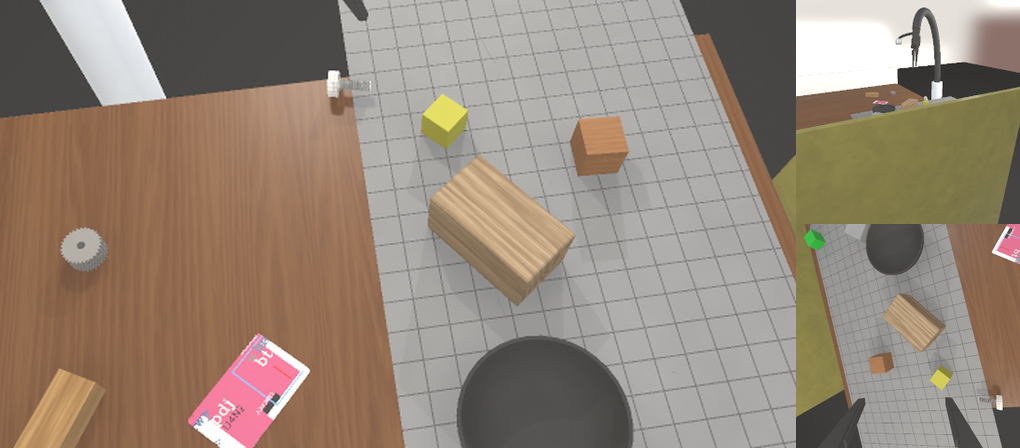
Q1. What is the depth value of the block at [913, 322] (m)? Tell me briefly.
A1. 0.33 meters from the camera.

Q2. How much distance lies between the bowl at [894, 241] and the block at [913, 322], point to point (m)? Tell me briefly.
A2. roughly 0.19 meters

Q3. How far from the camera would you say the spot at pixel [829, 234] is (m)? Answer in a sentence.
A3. Its depth is about 0.45 meters.

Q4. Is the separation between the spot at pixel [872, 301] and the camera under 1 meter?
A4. yes

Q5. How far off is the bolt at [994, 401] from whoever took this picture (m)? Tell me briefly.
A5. Around 0.33 meters.

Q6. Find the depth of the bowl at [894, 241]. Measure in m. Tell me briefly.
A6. 0.37 meters, roughly.

